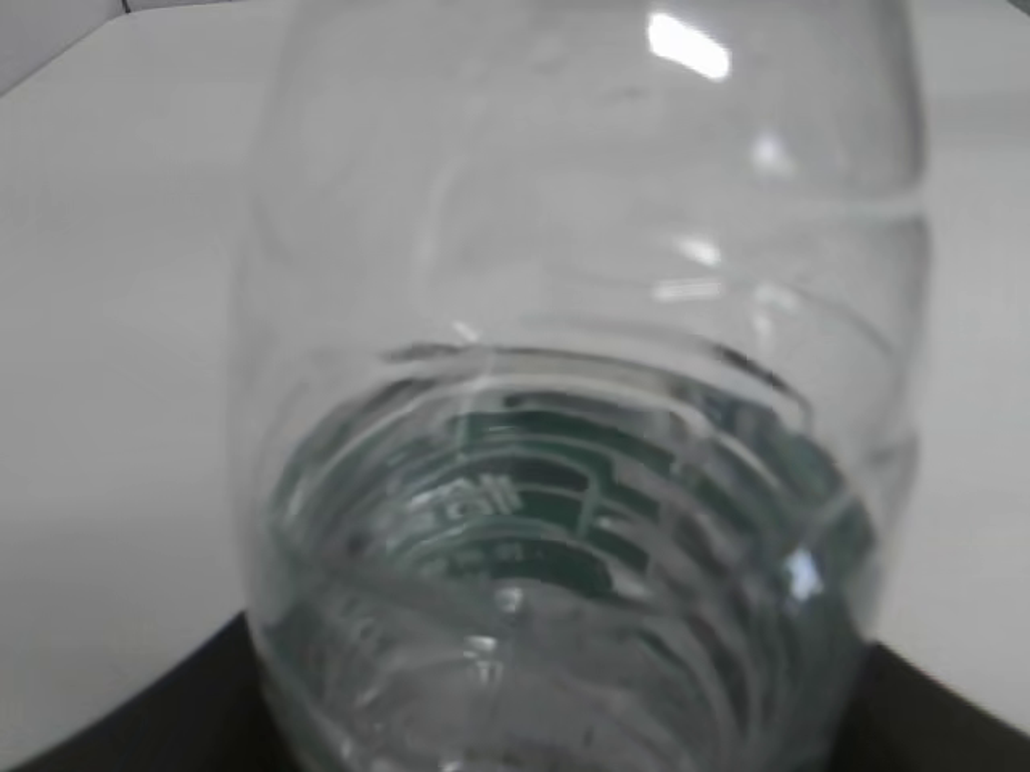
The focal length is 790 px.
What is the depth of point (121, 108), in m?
0.457
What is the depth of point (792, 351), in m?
0.245
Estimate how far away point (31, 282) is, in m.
0.318
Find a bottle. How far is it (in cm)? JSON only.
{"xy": [585, 264], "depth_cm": 29.5}
